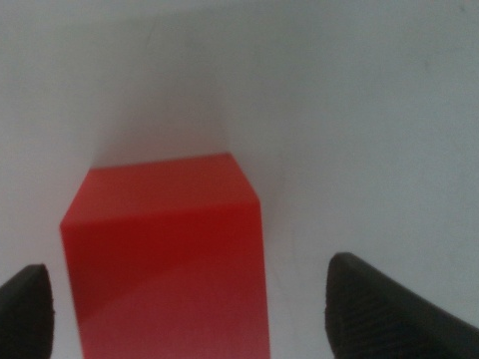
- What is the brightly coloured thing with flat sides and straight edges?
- It looks like a plain red block.
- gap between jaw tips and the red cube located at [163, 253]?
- 1.6 cm
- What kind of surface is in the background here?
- A plain, pale grey surface
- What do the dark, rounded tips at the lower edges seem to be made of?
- Possibly black rubber or plastic
